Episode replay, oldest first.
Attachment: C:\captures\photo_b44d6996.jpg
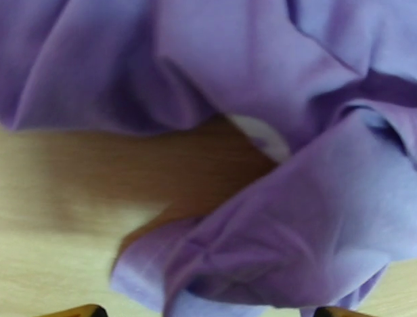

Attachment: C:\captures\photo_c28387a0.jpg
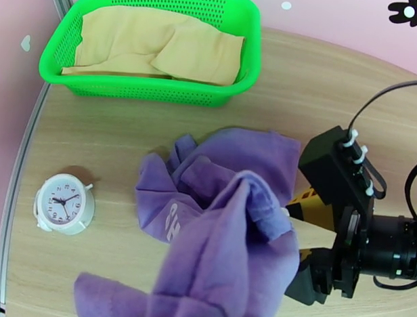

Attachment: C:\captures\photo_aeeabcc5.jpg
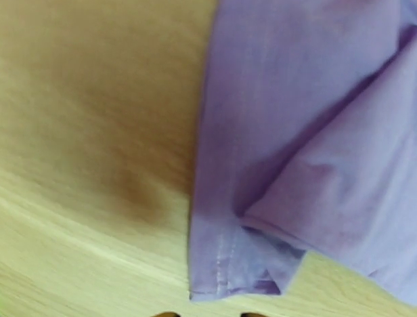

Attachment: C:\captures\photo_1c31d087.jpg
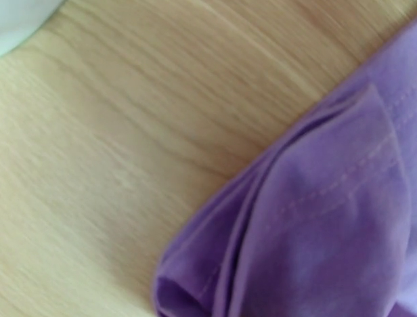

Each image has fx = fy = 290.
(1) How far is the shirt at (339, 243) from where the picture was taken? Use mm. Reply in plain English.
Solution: Maybe 77 mm.
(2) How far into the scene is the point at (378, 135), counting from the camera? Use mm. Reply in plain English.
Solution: That's 69 mm.
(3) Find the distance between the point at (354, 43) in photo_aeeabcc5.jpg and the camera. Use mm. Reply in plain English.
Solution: Depth: 110 mm.
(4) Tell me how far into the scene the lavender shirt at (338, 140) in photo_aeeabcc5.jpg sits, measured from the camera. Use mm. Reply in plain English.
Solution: Its depth is about 118 mm.
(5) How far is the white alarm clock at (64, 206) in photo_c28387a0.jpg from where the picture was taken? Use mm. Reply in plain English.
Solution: About 379 mm from the camera.
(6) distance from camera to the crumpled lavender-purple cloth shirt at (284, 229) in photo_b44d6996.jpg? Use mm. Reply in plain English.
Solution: Its depth is about 74 mm.
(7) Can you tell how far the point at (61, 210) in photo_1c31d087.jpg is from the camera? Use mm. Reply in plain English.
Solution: The point at (61, 210) in photo_1c31d087.jpg sits about 81 mm away.
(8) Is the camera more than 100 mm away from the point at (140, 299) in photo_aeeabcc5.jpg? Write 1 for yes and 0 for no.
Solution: 1
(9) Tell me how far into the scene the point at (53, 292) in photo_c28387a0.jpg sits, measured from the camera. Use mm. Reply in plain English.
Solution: About 350 mm from the camera.
